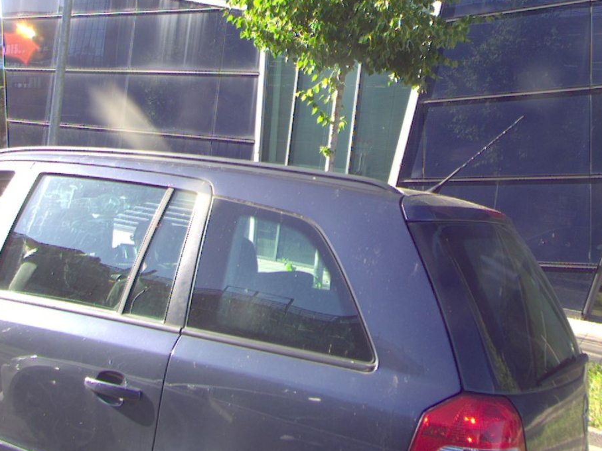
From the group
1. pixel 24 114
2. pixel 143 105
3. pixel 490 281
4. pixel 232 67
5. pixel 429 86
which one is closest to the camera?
pixel 490 281

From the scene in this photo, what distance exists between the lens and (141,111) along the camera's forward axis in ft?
49.1

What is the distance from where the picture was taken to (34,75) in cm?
1690

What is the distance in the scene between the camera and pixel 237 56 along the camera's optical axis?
1372 centimetres

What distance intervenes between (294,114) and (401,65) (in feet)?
19.6

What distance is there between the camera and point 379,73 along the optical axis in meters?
7.25

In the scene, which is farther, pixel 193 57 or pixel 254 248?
pixel 193 57

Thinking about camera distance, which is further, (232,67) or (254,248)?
(232,67)

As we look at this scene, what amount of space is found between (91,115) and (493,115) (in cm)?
968

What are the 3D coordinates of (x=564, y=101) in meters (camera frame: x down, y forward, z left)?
(-1.91, 10.62, -4.21)

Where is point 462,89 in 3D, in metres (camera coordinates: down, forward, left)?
(-2.27, 11.37, -2.77)

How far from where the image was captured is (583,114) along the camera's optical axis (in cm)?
1046

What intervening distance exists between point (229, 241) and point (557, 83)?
10.0 meters

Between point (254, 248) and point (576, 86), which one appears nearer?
point (254, 248)

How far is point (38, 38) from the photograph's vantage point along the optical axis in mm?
16810

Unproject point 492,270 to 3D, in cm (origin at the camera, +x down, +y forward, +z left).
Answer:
(12, 188, -54)

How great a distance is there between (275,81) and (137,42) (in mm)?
3919

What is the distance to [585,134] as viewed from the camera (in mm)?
10445

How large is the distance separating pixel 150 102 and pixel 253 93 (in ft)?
9.26

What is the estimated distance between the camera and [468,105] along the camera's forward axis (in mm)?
11354

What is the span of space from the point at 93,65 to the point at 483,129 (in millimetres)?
9667

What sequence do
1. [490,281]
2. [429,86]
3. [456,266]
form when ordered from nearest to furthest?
1. [456,266]
2. [490,281]
3. [429,86]

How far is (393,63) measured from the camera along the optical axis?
717cm
